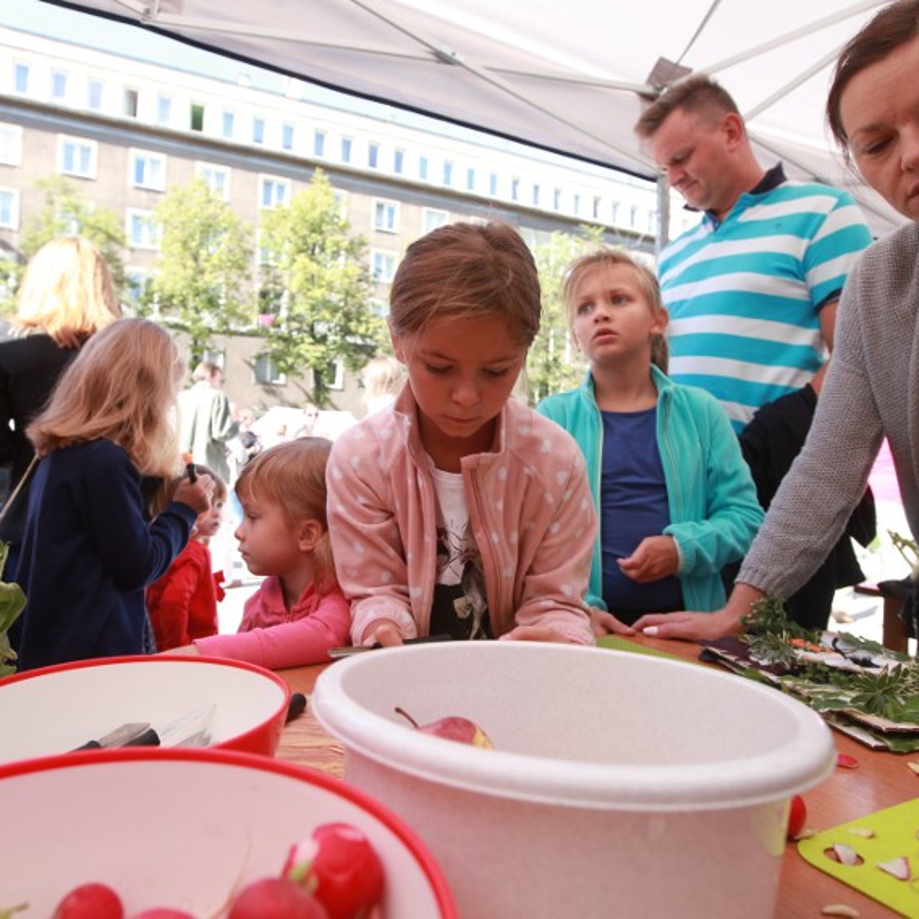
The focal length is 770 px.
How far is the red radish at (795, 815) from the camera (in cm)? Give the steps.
Endpoints: (799, 795), (794, 841)
Actual span ≈ 3.0 cm
Span in pixels = √((799 - 794)² + (841 - 795)²) = 46 px
Depth = focal length · actual span / span in pixels = 770 · 3.0 / 46 = 50.2 cm
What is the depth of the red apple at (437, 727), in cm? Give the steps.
Endpoints: (394, 713), (488, 737)
Actual span ≈ 5.0 cm
Span in pixels = √((488 - 394)² + (737 - 713)²) = 97 px
Depth = focal length · actual span / span in pixels = 770 · 5.0 / 97 = 39.7 cm
